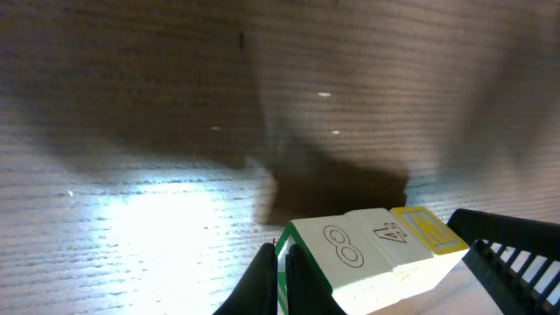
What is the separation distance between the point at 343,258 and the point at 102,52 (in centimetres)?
10.0

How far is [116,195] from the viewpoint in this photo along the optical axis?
10.1 cm

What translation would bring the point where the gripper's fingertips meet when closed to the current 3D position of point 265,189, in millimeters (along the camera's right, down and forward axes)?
(-6, -20, 26)

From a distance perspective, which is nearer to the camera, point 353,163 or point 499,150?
point 353,163

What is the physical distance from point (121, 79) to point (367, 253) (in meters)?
0.101

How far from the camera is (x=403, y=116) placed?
0.132m

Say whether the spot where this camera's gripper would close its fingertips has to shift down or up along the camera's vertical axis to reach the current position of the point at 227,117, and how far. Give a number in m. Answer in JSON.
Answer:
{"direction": "up", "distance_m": 0.048}

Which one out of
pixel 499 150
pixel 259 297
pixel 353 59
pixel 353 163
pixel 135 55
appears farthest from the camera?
pixel 499 150

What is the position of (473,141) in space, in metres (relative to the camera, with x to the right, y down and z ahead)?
(0.105, -0.009, 0.155)

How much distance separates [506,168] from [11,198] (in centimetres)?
24.2

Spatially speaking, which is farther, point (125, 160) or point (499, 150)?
point (499, 150)

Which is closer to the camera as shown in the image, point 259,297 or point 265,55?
point 259,297

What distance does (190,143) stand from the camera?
10.3cm

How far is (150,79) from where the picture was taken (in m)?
0.090

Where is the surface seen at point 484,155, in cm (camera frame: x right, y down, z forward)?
(11.7, -0.2, 16.3)

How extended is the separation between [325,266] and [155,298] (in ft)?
0.264

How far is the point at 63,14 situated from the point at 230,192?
0.076 metres

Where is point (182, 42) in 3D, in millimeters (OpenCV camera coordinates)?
(-32, -37, 89)

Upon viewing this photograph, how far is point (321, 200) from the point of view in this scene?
0.134 meters

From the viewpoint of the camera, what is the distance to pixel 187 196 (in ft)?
0.361

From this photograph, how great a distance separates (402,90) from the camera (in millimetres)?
126

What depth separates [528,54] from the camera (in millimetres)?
144

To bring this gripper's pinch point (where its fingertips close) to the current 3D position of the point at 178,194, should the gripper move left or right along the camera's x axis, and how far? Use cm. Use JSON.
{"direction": "left", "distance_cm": 3.9}

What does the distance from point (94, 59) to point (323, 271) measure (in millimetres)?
95

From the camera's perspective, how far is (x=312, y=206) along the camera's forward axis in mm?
134

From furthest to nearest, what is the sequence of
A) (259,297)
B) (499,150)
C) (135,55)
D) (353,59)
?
(499,150) → (353,59) → (135,55) → (259,297)

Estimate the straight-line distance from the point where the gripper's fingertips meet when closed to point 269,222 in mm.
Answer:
34
